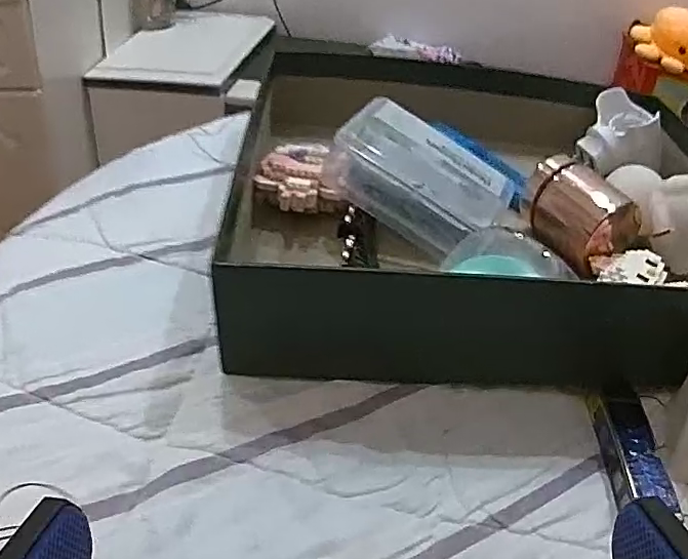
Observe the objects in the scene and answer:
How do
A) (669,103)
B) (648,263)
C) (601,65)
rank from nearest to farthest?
(648,263) < (669,103) < (601,65)

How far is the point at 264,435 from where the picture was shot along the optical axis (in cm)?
23.4

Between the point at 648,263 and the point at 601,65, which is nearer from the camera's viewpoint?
the point at 648,263

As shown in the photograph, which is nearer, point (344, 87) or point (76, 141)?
point (344, 87)

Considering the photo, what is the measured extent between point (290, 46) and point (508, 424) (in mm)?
1261

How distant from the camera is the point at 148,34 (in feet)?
4.261

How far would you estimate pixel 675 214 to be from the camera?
30.3 centimetres

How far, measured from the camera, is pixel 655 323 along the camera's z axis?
23.2 cm

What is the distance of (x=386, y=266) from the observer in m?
0.310

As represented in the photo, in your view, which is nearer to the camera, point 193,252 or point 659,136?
point 193,252

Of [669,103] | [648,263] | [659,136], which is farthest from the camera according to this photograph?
[669,103]

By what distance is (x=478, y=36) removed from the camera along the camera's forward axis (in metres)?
1.356

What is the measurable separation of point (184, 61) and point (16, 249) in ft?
3.268

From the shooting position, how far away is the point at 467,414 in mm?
251

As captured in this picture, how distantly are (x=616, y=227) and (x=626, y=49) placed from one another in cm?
114.5

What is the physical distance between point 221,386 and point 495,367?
111mm

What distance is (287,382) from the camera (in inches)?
10.06

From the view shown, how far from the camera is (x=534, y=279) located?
0.219 m

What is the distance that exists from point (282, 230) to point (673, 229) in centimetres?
20.8

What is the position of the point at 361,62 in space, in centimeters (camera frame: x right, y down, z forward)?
(1.1, -14.3, 39.9)

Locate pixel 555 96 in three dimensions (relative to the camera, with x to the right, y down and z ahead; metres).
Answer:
(0.146, -0.128, 0.410)

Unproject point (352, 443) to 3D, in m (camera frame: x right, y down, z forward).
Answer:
(0.003, 0.062, 0.235)

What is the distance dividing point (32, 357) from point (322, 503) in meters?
0.142
